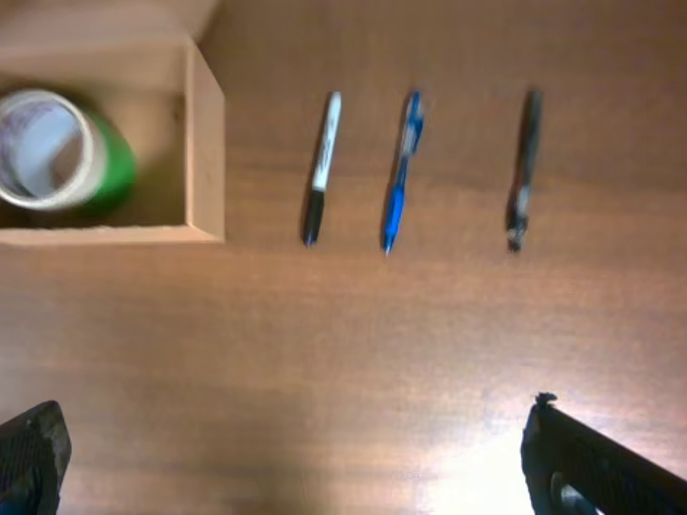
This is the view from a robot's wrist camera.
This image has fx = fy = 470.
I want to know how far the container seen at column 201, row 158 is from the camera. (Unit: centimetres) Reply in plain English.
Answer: Approximately 33.3 centimetres.
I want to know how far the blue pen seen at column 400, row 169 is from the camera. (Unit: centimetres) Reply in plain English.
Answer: Approximately 41.2 centimetres.
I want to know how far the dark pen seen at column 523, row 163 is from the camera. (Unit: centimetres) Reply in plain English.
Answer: Approximately 41.7 centimetres.
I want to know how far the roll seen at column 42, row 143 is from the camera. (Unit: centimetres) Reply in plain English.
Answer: Approximately 38.4 centimetres.
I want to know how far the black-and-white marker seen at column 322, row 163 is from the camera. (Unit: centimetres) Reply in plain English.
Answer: Approximately 40.6 centimetres.
